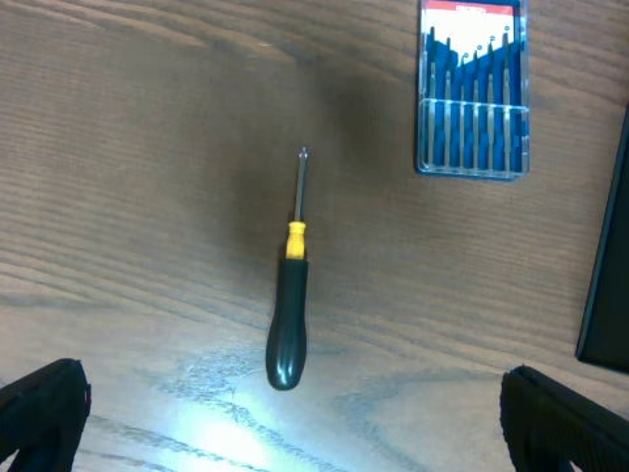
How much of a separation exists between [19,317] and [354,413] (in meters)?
0.216

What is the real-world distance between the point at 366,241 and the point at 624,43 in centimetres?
23.5

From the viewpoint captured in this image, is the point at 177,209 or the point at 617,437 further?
the point at 177,209

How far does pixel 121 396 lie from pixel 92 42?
234mm

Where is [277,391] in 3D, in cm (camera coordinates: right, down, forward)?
(-2.3, 9.5, 26.0)

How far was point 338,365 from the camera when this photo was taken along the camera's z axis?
26.4 cm

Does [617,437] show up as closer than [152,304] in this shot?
Yes

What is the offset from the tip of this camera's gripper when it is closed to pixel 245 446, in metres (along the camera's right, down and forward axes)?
(-0.037, 0.093, 0.159)

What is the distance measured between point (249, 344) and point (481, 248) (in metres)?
0.161

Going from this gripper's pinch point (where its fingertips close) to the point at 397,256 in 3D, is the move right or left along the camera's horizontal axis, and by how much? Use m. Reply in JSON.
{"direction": "right", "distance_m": 0.058}

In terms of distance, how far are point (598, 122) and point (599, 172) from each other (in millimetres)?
36

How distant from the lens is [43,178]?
10.54 inches

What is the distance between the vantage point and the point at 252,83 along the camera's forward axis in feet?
0.939

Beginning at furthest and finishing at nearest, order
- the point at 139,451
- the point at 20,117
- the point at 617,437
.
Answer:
the point at 20,117 → the point at 139,451 → the point at 617,437

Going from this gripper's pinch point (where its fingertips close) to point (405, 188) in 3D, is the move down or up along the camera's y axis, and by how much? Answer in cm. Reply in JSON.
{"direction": "up", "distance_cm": 6.5}

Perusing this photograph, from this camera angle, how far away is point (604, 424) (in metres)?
0.069

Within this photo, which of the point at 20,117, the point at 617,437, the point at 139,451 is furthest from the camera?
the point at 20,117

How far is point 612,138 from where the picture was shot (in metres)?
0.298

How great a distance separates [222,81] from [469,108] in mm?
166

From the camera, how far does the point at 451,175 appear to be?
28.3 cm

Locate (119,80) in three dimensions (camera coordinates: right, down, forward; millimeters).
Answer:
(-131, -105, 280)

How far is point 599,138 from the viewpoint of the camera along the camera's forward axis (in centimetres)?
29.7

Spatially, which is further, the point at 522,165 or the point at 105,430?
the point at 522,165

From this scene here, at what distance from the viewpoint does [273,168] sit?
279 millimetres

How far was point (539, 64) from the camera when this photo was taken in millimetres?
302

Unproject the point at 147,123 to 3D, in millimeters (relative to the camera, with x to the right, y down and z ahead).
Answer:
(-111, -74, 277)

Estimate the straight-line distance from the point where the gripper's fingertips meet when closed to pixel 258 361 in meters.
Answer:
0.174
